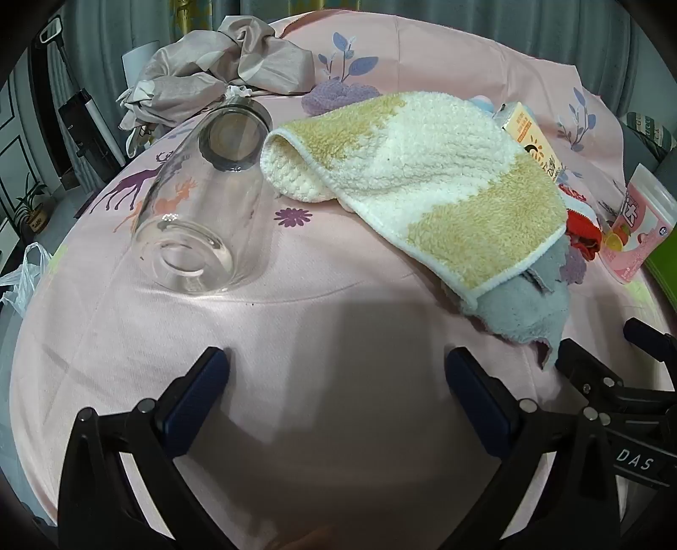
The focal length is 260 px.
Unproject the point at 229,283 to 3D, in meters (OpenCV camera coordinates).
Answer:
(-0.057, 0.004, 0.126)

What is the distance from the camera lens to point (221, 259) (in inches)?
4.39

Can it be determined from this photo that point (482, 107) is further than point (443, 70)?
No

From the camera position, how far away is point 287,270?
0.452 feet

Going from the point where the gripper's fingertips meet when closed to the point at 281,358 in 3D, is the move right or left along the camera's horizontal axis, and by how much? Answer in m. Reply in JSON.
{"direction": "left", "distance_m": 0.025}

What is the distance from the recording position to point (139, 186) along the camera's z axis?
193 mm

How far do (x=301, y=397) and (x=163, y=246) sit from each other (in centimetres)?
9.1

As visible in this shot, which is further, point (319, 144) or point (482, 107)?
point (482, 107)

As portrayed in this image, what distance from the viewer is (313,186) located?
0.154 metres

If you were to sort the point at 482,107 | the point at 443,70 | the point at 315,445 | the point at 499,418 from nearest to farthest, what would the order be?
the point at 499,418
the point at 315,445
the point at 482,107
the point at 443,70

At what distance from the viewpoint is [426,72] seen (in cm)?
38.3

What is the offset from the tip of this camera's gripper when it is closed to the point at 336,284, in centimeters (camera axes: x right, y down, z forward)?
(-0.1, -3.0, 0.2)

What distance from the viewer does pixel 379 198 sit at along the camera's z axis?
0.469ft

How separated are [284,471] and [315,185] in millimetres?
150

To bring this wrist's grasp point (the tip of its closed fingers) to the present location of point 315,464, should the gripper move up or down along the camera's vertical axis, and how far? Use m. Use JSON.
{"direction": "down", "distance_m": 0.036}

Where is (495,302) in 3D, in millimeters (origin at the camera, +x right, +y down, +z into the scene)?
(75, 12, 108)

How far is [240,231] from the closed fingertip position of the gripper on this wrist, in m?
0.094

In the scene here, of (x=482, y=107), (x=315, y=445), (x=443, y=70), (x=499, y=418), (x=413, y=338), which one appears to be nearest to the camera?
(x=499, y=418)

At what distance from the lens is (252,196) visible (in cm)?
18.1

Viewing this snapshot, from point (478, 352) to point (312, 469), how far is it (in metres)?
0.090

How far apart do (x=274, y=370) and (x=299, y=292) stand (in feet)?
0.137

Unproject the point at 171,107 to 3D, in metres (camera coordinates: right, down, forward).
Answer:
(-0.282, -0.283, 0.297)

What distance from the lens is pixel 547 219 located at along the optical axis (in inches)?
4.22

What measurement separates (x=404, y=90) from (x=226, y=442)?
1.923ft

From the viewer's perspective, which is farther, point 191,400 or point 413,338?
point 413,338

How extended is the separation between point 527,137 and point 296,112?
0.961 feet

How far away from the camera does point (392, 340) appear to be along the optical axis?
0.113 meters
